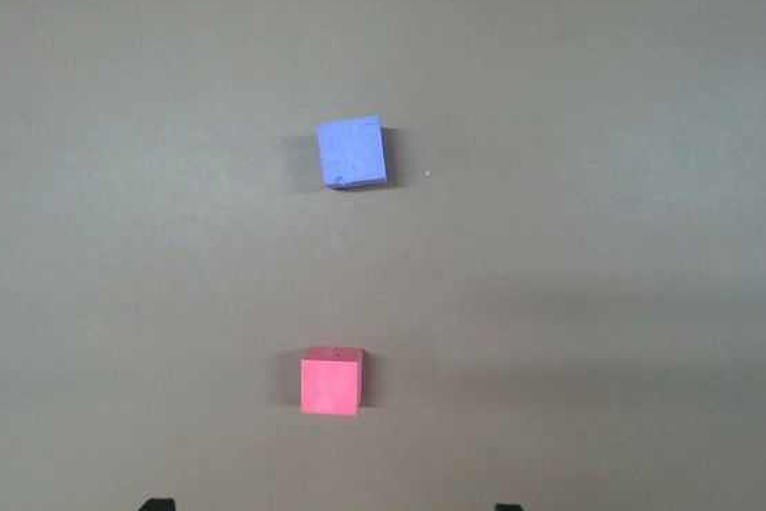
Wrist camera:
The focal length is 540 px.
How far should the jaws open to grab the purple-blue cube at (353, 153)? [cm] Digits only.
6.4
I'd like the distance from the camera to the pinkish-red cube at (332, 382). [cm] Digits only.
56.4
